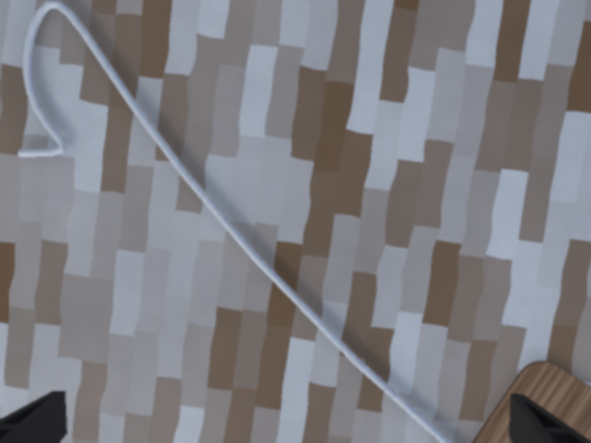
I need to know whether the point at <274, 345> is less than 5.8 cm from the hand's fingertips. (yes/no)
no
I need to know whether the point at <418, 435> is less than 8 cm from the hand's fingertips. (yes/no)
no
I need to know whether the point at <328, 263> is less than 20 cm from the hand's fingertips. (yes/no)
yes
